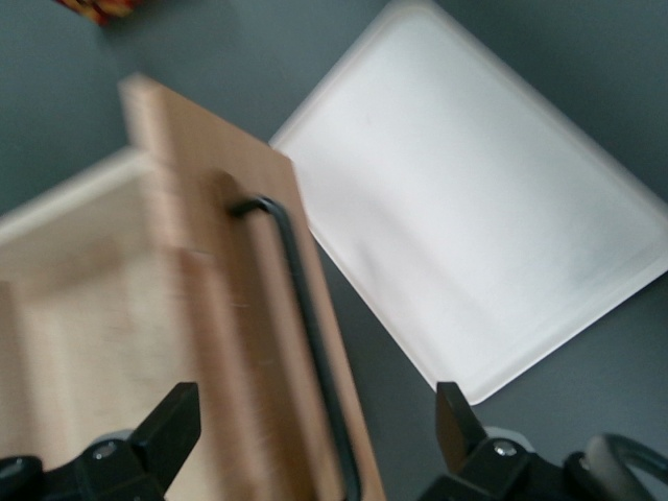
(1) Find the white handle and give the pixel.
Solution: not in view
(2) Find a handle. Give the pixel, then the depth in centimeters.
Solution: (304, 303), 20 cm
